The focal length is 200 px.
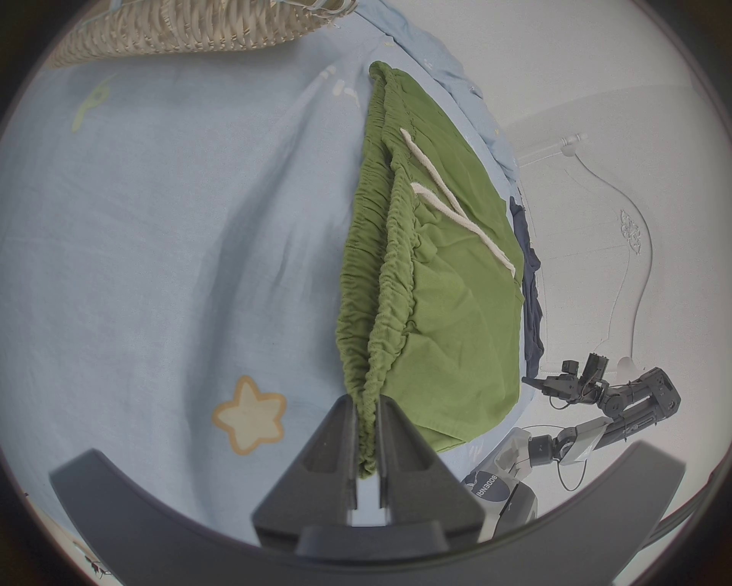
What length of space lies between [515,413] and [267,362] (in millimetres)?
623

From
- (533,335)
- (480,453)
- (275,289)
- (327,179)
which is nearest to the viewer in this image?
(275,289)

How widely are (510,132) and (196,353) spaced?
207.7cm

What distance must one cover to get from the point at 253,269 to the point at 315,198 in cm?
5.7

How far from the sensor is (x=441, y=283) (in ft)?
0.41

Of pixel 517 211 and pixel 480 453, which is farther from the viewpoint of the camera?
pixel 517 211

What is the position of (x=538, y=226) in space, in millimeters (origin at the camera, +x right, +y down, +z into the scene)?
(933, -366, 830)

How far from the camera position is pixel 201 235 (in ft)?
0.23

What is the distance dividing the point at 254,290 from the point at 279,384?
0.05 metres

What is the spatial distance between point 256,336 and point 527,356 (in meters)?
0.67

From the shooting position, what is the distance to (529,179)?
88.5 centimetres

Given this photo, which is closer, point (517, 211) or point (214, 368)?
point (214, 368)

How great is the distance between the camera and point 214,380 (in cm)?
6.7

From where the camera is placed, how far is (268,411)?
0.08m

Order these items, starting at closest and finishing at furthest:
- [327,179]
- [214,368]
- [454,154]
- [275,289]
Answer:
[214,368] < [275,289] < [327,179] < [454,154]

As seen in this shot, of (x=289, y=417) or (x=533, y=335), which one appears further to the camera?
(x=533, y=335)

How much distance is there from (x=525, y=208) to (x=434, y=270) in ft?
4.15

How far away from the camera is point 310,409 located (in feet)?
0.30

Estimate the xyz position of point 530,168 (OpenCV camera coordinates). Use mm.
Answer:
(1028, -780, 881)

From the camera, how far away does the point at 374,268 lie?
0.11 metres

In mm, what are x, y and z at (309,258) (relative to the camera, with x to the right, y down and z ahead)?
(-31, -19, 105)

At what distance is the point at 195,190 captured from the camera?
67mm

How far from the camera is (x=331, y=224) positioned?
116mm
